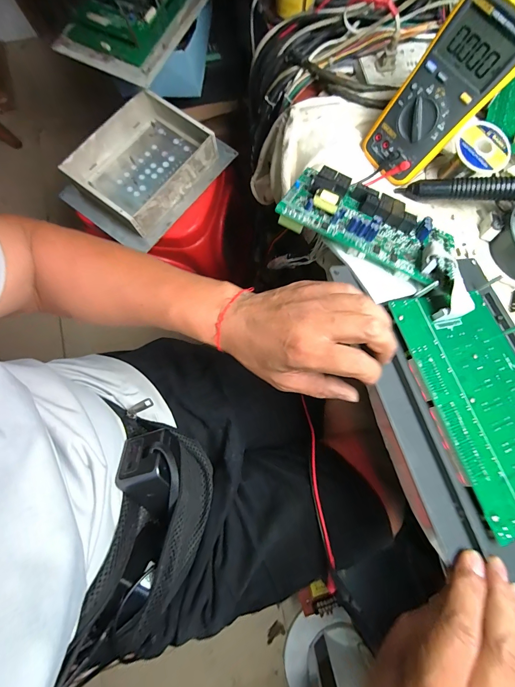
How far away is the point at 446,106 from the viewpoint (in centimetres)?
30.5

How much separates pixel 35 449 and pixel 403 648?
11.45 inches

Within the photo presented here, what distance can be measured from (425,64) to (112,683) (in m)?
1.550

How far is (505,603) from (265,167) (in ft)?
1.926

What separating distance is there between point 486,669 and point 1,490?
31.2cm

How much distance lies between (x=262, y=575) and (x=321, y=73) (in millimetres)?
662

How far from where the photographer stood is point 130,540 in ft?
1.065

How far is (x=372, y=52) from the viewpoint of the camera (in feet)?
1.337

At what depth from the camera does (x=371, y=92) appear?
0.389m

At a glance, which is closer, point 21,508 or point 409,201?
point 21,508

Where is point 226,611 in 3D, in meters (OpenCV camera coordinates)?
(-0.034, 0.303, 0.382)

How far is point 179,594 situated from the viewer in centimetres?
37.7

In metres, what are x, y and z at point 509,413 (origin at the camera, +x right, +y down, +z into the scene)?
(0.233, 0.063, 0.282)

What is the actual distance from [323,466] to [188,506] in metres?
0.167

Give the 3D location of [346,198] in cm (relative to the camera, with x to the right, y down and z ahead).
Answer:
(10.5, -17.1, 34.6)

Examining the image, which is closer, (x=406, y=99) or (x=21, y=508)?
(x=21, y=508)

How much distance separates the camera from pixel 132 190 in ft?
2.051

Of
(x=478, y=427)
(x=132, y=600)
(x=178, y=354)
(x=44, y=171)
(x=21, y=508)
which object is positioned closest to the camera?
(x=21, y=508)

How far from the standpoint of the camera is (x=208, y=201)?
0.613m

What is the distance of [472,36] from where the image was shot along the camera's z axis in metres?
0.271

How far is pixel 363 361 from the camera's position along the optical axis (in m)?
0.225

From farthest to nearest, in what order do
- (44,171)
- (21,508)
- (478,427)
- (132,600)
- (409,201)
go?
(44,171), (409,201), (132,600), (478,427), (21,508)

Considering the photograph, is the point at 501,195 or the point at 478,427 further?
the point at 501,195
